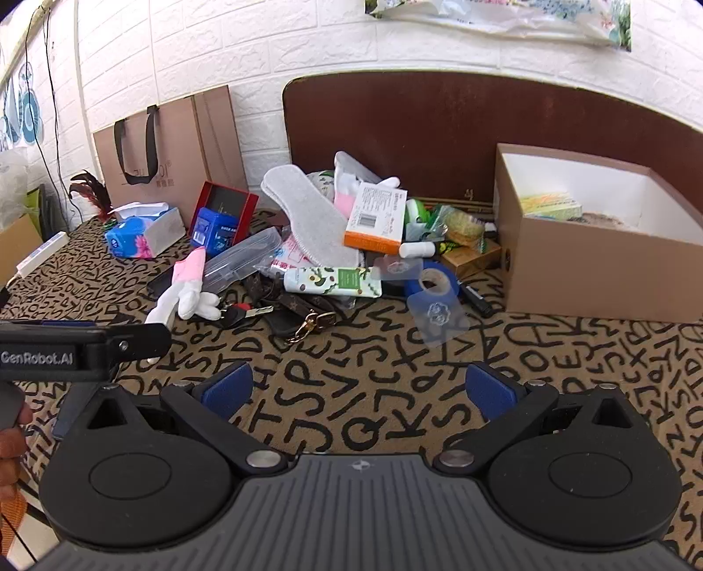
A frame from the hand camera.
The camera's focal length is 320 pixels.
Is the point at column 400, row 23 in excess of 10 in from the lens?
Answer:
Yes
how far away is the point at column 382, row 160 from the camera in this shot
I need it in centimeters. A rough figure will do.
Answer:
Roughly 54 cm
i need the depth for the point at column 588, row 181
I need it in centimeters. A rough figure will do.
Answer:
Roughly 44 cm
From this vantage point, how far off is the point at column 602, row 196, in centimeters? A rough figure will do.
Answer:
Roughly 45 cm
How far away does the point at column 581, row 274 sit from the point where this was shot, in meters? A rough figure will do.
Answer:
Roughly 0.28 m
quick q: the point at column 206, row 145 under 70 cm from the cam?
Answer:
Yes
